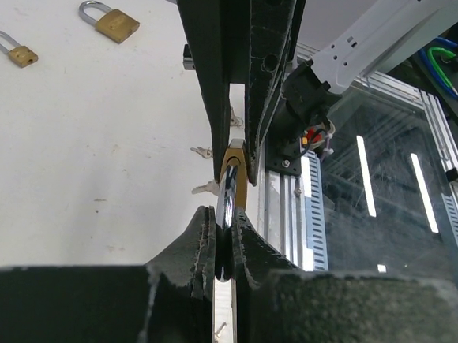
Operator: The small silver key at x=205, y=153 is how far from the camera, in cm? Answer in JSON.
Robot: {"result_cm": 51.0}
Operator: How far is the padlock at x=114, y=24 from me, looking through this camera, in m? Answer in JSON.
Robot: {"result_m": 0.555}
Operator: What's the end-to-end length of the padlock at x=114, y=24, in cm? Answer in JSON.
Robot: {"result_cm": 10.6}
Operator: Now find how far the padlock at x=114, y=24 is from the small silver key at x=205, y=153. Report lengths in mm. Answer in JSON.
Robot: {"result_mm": 293}
